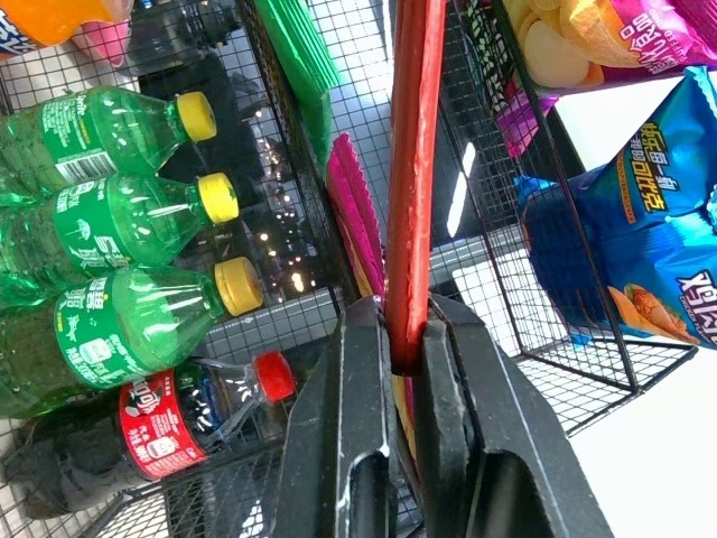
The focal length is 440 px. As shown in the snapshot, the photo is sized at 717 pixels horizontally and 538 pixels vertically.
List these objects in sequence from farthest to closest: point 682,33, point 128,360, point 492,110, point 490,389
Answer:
point 492,110, point 128,360, point 682,33, point 490,389

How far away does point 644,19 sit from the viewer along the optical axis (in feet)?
0.59

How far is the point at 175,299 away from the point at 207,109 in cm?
13.7

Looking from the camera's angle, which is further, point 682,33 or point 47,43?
point 47,43

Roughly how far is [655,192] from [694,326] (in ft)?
0.22

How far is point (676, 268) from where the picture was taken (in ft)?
0.67

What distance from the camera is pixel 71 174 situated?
0.26 metres

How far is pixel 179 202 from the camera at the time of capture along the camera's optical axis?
10.33 inches

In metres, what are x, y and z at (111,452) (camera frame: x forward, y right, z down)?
(0.239, -0.133, 0.101)

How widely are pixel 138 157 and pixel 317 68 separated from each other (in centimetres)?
16.9

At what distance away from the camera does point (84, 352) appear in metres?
0.22

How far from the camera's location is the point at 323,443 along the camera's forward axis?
6.2 centimetres

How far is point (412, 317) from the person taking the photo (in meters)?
0.08

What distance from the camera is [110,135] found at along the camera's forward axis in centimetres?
26.2

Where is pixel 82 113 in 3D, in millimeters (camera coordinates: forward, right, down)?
(256, -160, -90)

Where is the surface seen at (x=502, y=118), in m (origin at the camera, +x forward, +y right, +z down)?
(0.303, 0.102, -0.103)

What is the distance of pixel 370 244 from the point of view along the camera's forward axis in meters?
0.15

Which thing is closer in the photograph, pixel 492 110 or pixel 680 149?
pixel 680 149

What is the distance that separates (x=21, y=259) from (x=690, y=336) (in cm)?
34.9

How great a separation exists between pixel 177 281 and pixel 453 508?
0.695 ft

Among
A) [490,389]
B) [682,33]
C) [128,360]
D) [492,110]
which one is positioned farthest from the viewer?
[492,110]

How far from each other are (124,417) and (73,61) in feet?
1.10

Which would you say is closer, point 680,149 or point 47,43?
point 680,149
